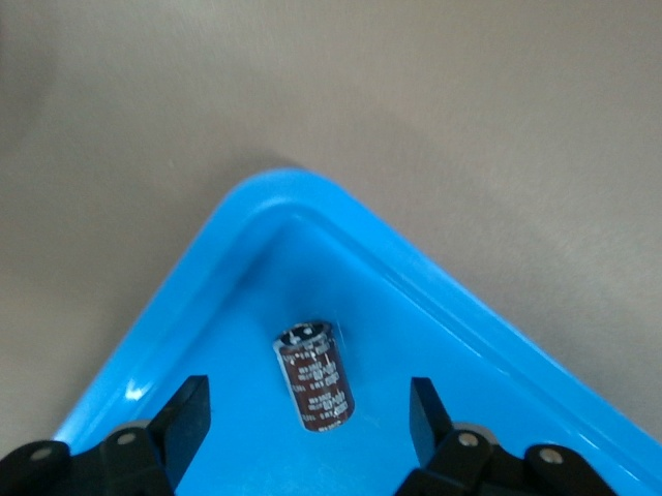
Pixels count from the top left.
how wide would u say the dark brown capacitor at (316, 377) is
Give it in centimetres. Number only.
2.8
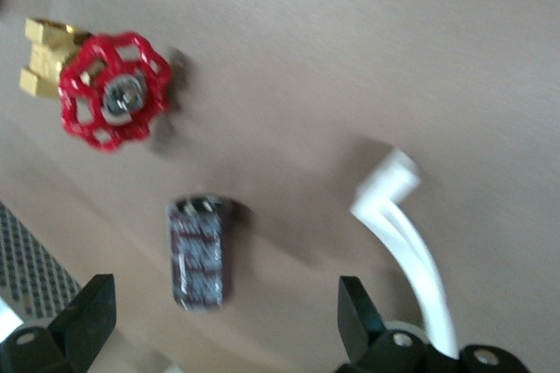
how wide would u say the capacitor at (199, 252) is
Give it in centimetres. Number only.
2.9
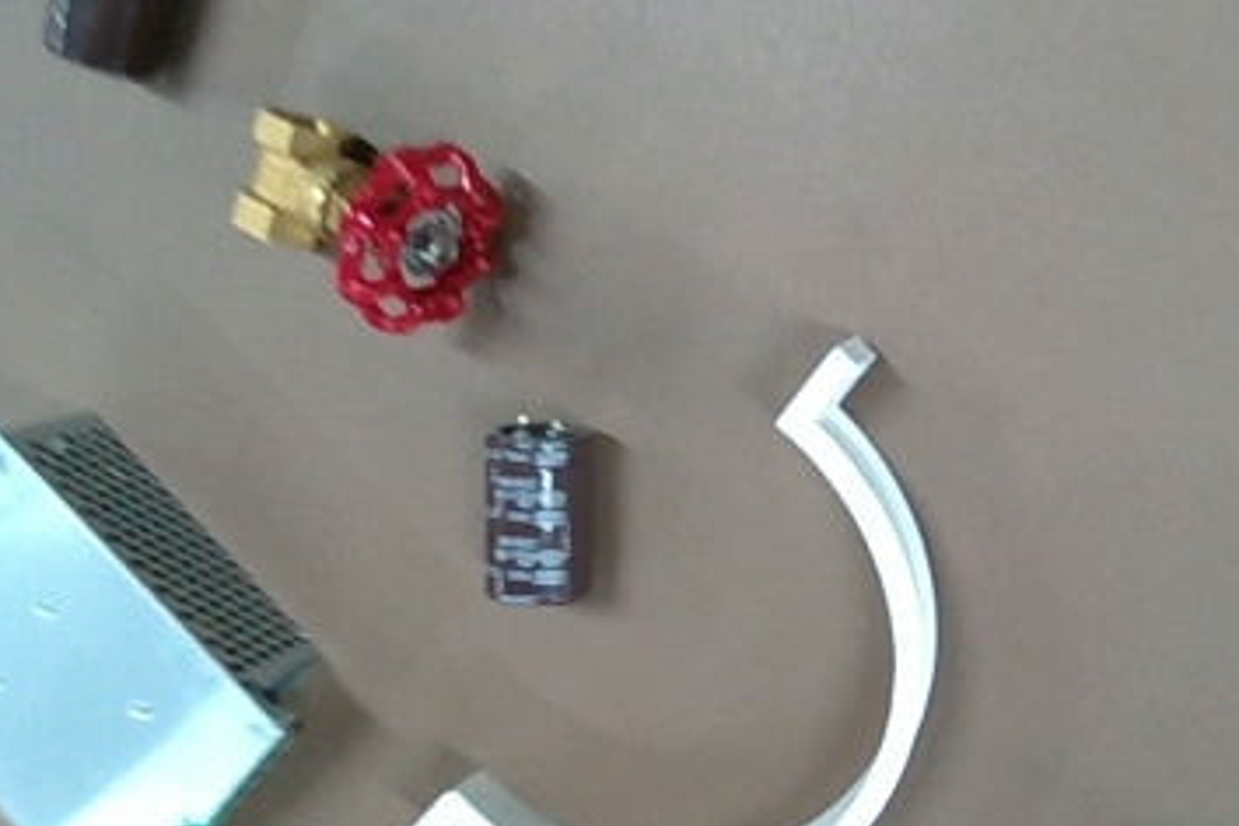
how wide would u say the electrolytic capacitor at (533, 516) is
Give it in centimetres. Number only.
2.7
